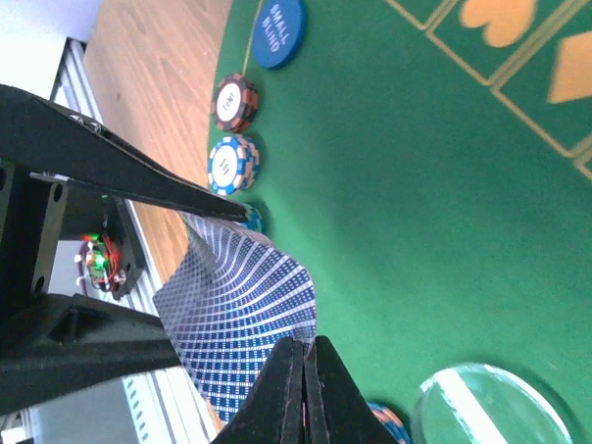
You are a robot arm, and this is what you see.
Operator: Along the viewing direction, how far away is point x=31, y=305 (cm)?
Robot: I'd estimate 15.3 cm.
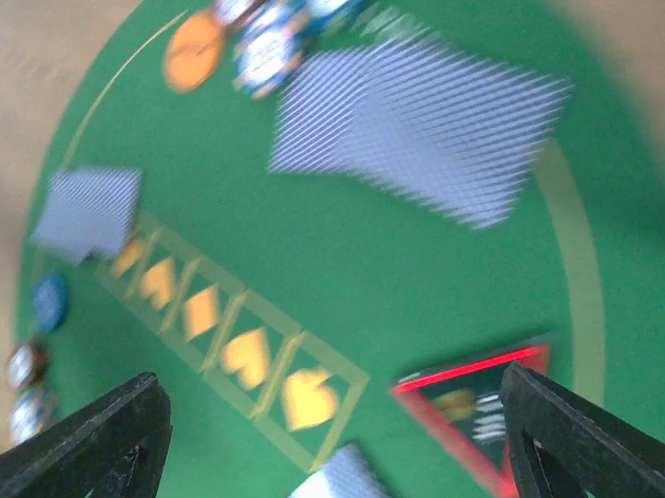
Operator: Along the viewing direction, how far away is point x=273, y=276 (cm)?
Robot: I'd estimate 23.0 cm.
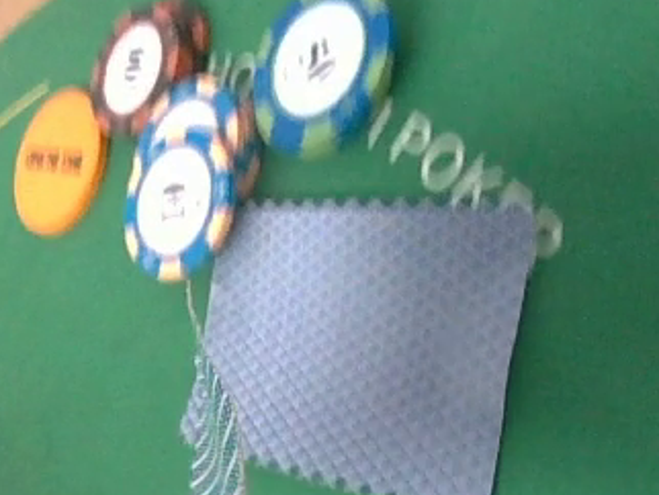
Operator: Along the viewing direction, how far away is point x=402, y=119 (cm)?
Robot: I'd estimate 18.8 cm.
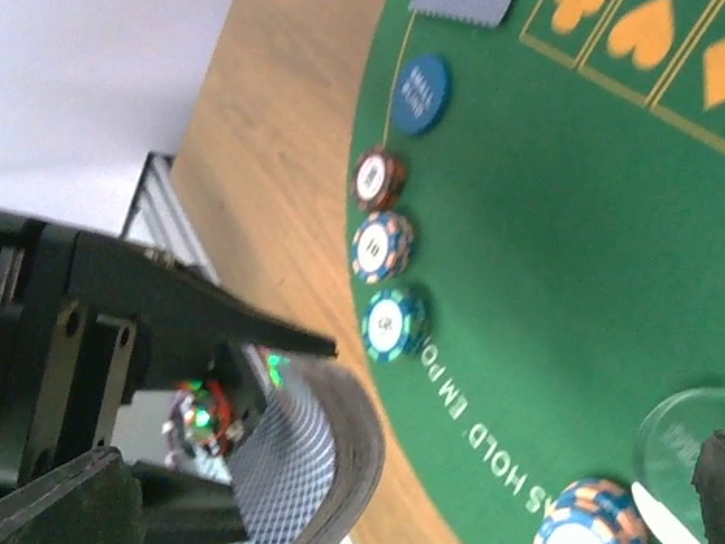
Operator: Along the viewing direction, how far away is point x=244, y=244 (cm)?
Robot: I'd estimate 52.8 cm.
